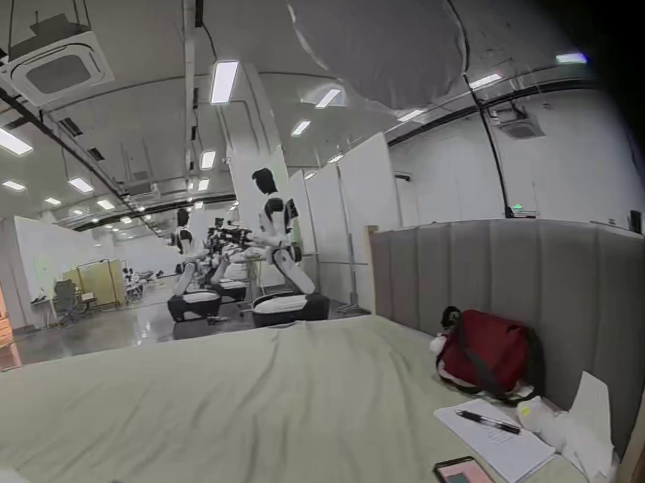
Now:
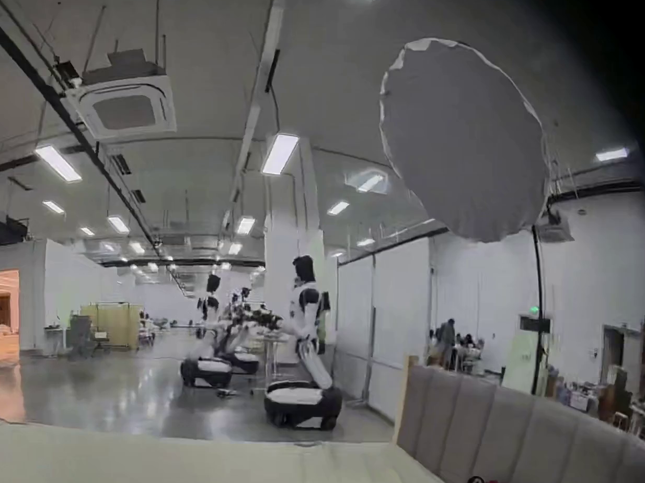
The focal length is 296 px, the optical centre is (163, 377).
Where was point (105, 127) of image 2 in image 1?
[42, 92]
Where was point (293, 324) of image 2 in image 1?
[265, 236]
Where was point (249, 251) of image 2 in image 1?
[218, 186]
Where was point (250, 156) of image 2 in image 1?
[197, 91]
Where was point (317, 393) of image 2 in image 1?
[301, 298]
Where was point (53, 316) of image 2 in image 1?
[37, 289]
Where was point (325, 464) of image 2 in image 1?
[301, 337]
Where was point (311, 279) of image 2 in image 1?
[273, 190]
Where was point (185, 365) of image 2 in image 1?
[172, 302]
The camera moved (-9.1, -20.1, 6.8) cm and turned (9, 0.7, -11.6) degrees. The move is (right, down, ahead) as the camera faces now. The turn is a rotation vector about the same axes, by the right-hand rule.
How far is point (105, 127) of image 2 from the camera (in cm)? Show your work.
Match in image 1: (42, 92)
Lens distortion: too large to triangulate
Depth by eye ≈ 257.1 cm
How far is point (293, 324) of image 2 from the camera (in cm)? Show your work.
Match in image 1: (265, 236)
Lens distortion: too large to triangulate
Depth by eye ≈ 227.2 cm
